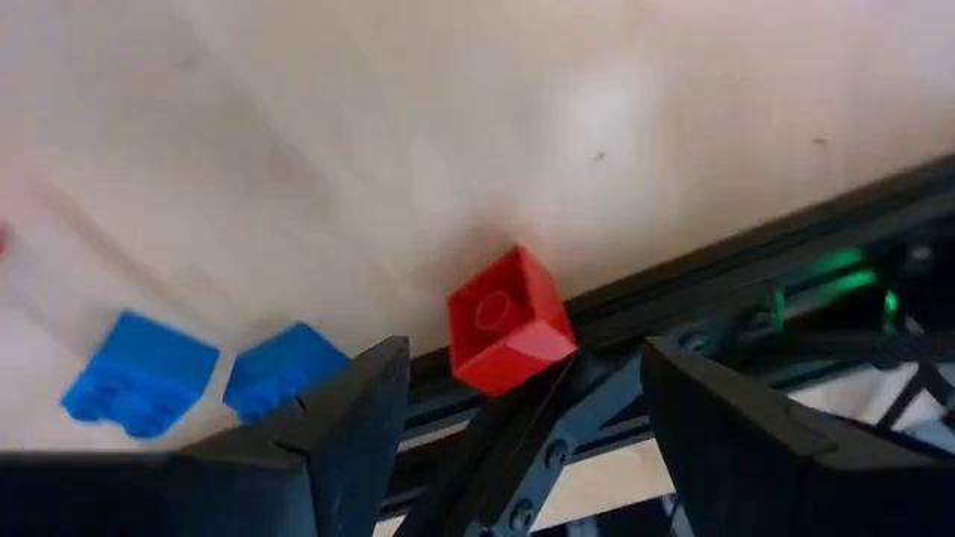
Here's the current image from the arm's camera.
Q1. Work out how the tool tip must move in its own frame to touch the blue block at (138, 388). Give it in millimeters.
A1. Left by 113 mm, down by 28 mm, forward by 26 mm.

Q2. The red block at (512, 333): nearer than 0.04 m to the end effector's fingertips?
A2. Yes.

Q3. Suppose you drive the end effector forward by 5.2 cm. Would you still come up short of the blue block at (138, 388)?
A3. No.

